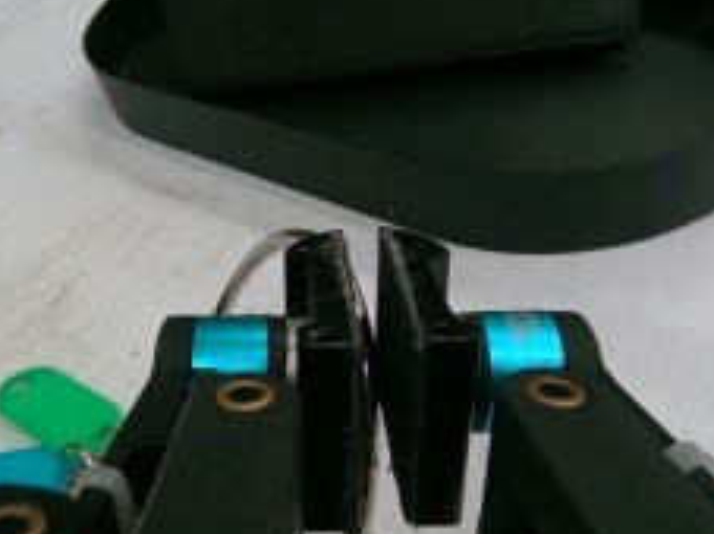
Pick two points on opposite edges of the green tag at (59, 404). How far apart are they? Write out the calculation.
Physical size ≈ 2.0 cm
Edges: (39, 441), (73, 381)
Size in the image = √((73 - 39)² + (441 - 381)²) = 69 px
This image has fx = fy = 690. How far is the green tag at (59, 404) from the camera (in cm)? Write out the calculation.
Distance from the camera = focal length × physical size / size in the image = 690 × 2.0 / 69 = 20.0 cm
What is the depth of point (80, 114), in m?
0.33
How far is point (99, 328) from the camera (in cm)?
22.4
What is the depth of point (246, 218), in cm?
24.4
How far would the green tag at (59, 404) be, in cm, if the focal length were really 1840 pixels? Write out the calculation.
Distance from the camera = focal length × physical size / size in the image = 1840 × 2.0 / 69 = 53.3 cm
